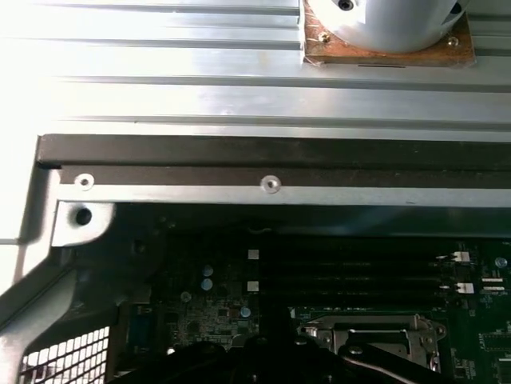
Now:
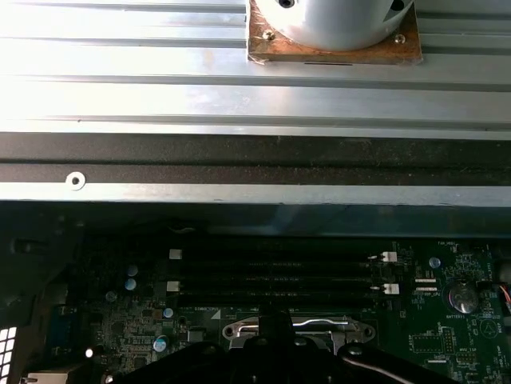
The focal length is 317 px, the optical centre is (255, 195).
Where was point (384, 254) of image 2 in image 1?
[456, 254]
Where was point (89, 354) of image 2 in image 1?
[169, 353]
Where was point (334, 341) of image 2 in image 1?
[410, 339]
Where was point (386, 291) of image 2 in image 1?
[460, 290]
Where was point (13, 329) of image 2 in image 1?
[107, 328]
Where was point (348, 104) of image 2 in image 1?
[403, 106]
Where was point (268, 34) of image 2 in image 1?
[324, 37]
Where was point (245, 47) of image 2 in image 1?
[300, 49]
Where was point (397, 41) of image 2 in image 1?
[450, 43]
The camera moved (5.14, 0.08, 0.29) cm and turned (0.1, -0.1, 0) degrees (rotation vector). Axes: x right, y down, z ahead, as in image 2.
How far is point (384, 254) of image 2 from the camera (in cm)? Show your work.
In image 1: (456, 254)
Lens distortion: small
Corrected for the turn = (456, 254) rotated by (-0.1, 0.1, 0) degrees = (457, 255)
Shift in x = 457 - 384 = 73 px
Pixels from centre = 457 - 255 = 202 px
Depth = (focal length * move right - pixels from centre * move ahead) / shift = (317 * 5.14 - 202 * 0.29) / 73 = (1629.38 - 58.58) / 73 = 1570.8 / 73 = 21.5 cm
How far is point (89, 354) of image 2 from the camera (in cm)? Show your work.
In image 1: (169, 353)
Lens distortion: small
Corrected for the turn = (169, 353) rotated by (-0.1, 0.1, 0) degrees = (170, 354)
Shift in x = 170 - 89 = 81 px
Pixels from centre = 170 - 255 = -85 px
Depth = (focal length * move right - pixels from centre * move ahead) / shift = (317 * 5.14 - (-85) * 0.29) / 81 = (1629.38 - (-24.65)) / 81 = 1654.03 / 81 = 20.4 cm
